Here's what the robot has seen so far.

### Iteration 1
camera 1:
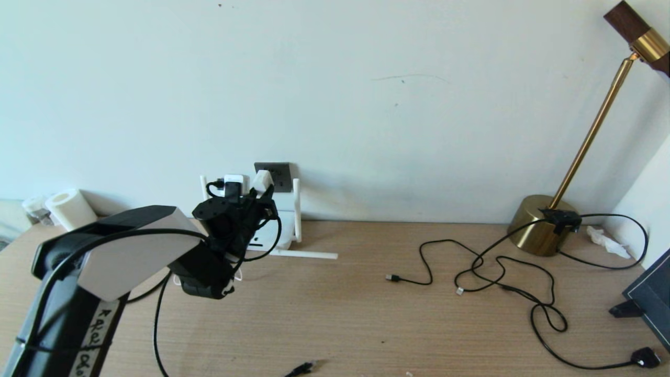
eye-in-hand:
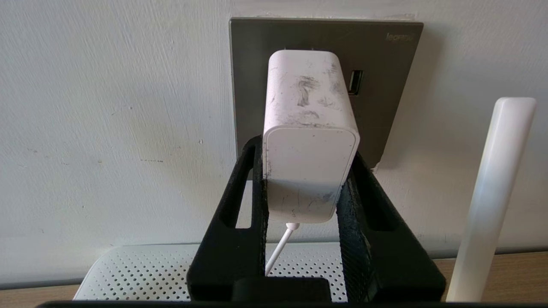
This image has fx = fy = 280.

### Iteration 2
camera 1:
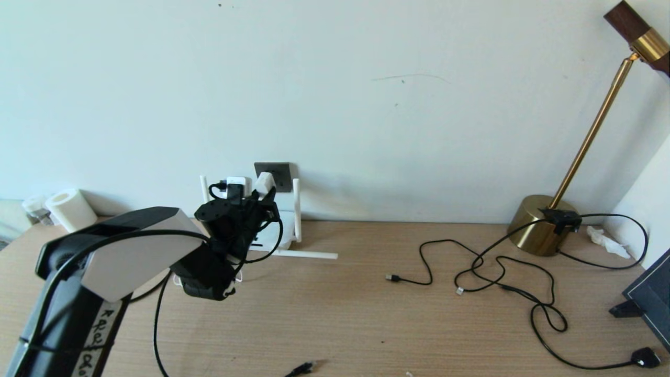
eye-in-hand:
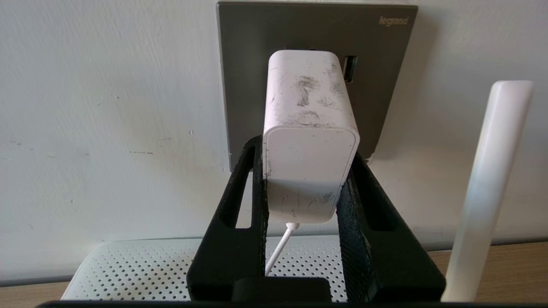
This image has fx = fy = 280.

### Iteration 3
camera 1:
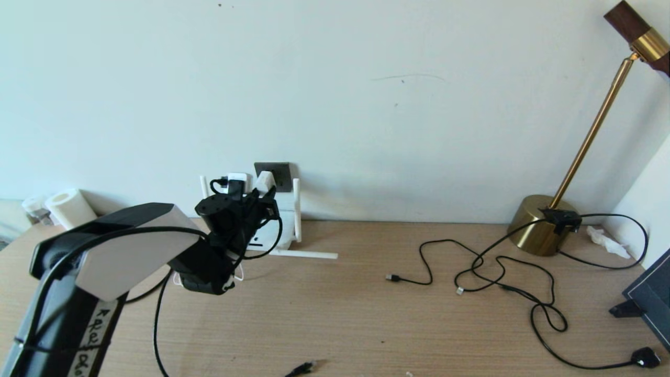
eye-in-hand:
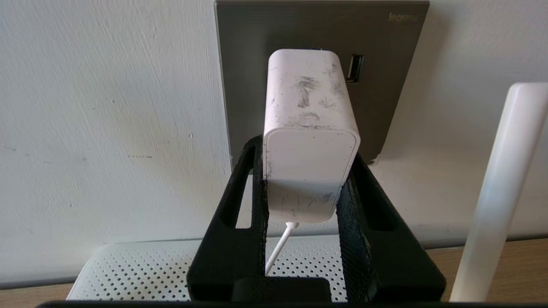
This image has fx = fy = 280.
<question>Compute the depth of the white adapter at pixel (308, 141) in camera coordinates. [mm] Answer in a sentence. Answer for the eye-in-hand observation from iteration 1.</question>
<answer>I'd say 89 millimeters.</answer>
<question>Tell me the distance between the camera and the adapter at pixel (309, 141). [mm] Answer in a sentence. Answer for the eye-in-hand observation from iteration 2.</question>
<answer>That's 91 millimeters.</answer>
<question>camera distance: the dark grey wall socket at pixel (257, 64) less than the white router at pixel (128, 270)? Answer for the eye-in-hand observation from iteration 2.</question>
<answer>yes</answer>
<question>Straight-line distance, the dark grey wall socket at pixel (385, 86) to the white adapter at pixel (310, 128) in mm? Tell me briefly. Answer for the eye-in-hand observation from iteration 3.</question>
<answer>roughly 71 millimeters</answer>
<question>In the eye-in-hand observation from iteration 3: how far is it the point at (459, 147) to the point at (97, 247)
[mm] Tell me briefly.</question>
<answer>Estimated: 256 millimeters.</answer>
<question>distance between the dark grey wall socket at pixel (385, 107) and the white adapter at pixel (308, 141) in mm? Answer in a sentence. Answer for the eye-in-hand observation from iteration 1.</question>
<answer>My estimate is 78 millimeters.</answer>
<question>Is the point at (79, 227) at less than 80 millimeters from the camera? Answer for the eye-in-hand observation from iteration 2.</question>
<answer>no</answer>
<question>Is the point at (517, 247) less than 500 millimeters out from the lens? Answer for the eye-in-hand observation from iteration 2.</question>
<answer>yes</answer>
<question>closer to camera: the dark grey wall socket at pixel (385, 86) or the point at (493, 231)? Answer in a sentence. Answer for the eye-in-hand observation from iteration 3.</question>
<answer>It looks like the point at (493, 231) is nearer.</answer>
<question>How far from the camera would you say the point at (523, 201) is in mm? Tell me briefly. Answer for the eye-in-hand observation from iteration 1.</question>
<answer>Looks like 217 millimeters.</answer>
